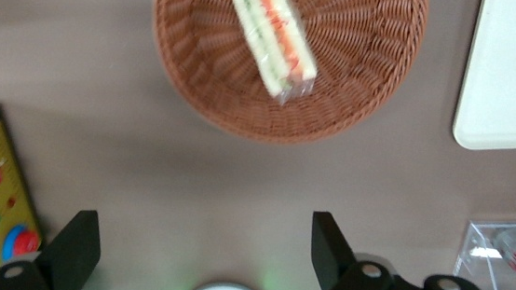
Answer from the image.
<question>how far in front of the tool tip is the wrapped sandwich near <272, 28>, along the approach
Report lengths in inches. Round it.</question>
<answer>8 inches</answer>
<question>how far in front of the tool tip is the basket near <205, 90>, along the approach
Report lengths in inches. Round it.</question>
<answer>11 inches</answer>
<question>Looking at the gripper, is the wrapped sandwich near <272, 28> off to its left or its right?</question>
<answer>Right</answer>
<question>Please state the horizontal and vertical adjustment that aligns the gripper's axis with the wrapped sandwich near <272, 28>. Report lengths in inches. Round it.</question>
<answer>2 inches to the right, 4 inches up</answer>
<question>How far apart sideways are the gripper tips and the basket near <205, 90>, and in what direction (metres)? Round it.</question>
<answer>0.02 metres to the left</answer>
